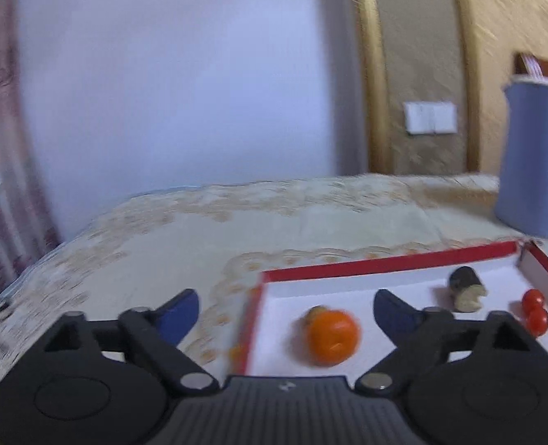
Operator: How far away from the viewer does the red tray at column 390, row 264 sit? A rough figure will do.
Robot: I'd estimate 12 inches.
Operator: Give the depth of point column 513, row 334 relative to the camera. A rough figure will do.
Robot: It's roughly 3 inches from the lens.
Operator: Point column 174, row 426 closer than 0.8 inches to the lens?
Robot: no
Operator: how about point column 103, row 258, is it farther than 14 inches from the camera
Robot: yes
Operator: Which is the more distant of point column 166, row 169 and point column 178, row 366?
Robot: Point column 166, row 169 is the more distant one.
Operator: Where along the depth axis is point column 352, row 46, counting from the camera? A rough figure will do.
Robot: Close to 31 inches.
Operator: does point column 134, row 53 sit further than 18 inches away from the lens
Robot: yes
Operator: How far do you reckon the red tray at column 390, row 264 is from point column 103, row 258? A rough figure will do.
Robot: Straight line: 18 inches.
